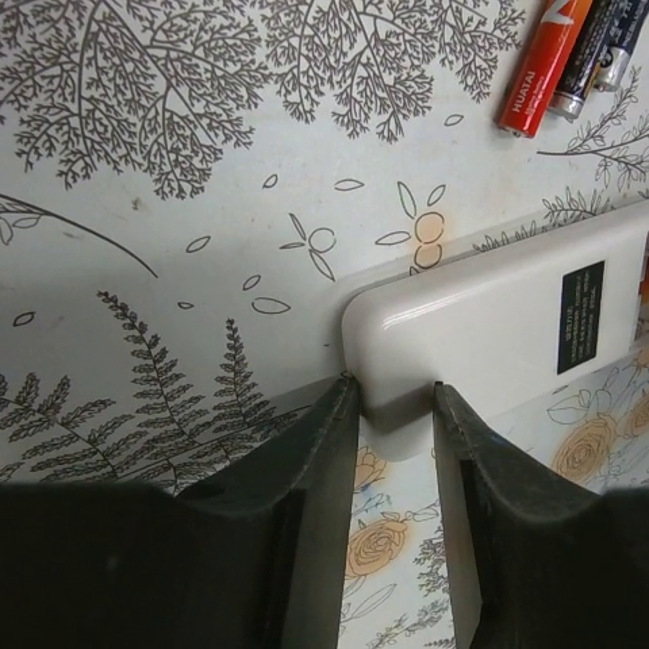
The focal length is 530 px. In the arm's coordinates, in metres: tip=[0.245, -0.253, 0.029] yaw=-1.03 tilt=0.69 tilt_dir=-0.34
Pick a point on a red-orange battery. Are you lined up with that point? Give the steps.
Red-orange battery: pixel (563, 20)
Where the gripper would land if lowered straight down: (395, 393)
Offset right in the picture ≈ 0.047 m
Offset up in the picture ≈ 0.094 m
Picture right, in the arm's axes = (cos(yaw), sin(yaw)) = (cos(-1.03), sin(-1.03)) = (0.515, -0.857)
Picture up, in the arm's axes = (-sin(yaw), cos(yaw)) = (0.857, 0.515)
Move = offset right × picture right + offset up × picture up = 0.047 × (0.515, -0.857) + 0.094 × (0.857, 0.515) = (0.105, 0.008) m
New position = tip + move = (0.245, -0.253) + (0.105, 0.008) = (0.350, -0.245) m
Distance to move = √(0.105² + 0.008²) = 0.105 m
Lined up (within 0.02 m)? 0.105 ≥ 0.02, so no
